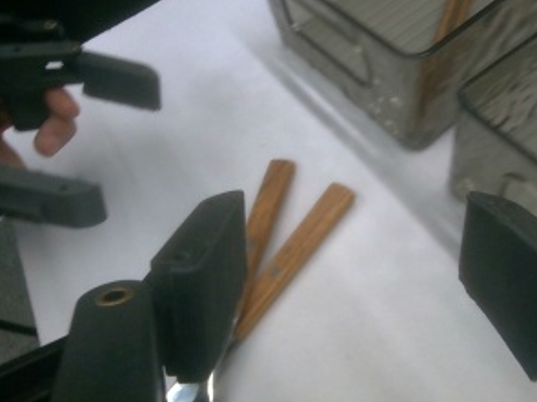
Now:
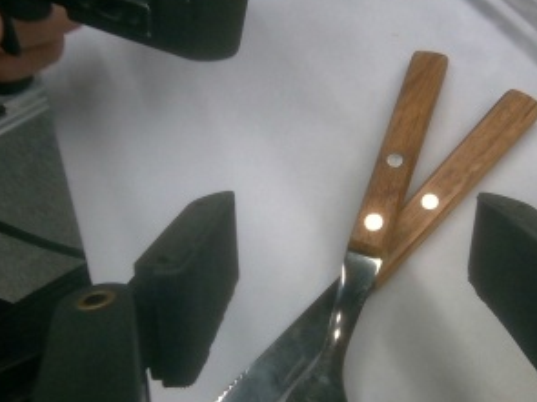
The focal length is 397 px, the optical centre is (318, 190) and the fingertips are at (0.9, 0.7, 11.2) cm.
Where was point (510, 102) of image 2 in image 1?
[331, 192]
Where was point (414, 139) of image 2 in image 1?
[262, 228]
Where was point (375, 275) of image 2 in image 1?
[232, 335]
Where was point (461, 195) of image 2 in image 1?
[297, 266]
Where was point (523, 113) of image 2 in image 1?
[338, 200]
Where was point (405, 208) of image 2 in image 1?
[257, 280]
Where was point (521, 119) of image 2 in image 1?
[337, 204]
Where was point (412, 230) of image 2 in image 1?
[261, 295]
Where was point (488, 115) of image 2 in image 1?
[317, 204]
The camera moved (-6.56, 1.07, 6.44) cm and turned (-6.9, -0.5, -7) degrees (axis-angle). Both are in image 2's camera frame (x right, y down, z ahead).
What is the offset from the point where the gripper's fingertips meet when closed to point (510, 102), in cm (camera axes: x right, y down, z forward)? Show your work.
Same point in image 1: (331, 192)
Lens distortion: small
Without the rotation = (331, 192) rotated by (6.9, 0.5, 7) degrees = (337, 146)
Parallax in x = 337 - 510 = -173 px
Pixels from centre = 337 - 318 = 19 px
Depth = (focal length * move right - pixels from centre * move ahead) / parallax = (397 * (-6.56) - 19 * 6.44) / (-173) = (-2604.32 - 122.36) / (-173) = -2726.68 / (-173) = 15.8 cm
Right of the camera = (x - centre x) * depth / focal length = (510 - 318) * 15.8 / 397 = 7.6 cm
Down from the camera = (y - centre y) * depth / focal length = (102 - 190) * 15.8 / 397 = -3.5 cm
Offset = (right, down, depth) - fingertips = (7.6, -3.5, 15.8) - (0.9, 0.7, 11.2) = (6.7, -4.2, 4.6) cm
Would closing now pinch that exact spot? no
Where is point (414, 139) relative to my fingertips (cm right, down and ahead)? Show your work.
Same point in image 1: (262, 228)
Lens distortion: small
Without the rotation = (262, 228) rotated by (6.9, 0.5, 7) degrees = (264, 173)
Parallax in x = 264 - 414 = -150 px
Pixels from centre = 264 - 318 = -54 px
Depth = (focal length * move right - pixels from centre * move ahead) / parallax = (397 * (-6.56) - (-54) * 6.44) / (-150) = (-2604.32 - (-347.76)) / (-150) = -2256.56 / (-150) = 15.0 cm
Right of the camera = (x - centre x) * depth / focal length = (414 - 318) * 15.0 / 397 = 3.6 cm
Down from the camera = (y - centre y) * depth / focal length = (139 - 190) * 15.0 / 397 = -1.9 cm
Offset = (right, down, depth) - fingertips = (3.6, -1.9, 15.0) - (0.9, 0.7, 11.2) = (2.7, -2.6, 3.8) cm
Would closing now pinch that exact spot? no
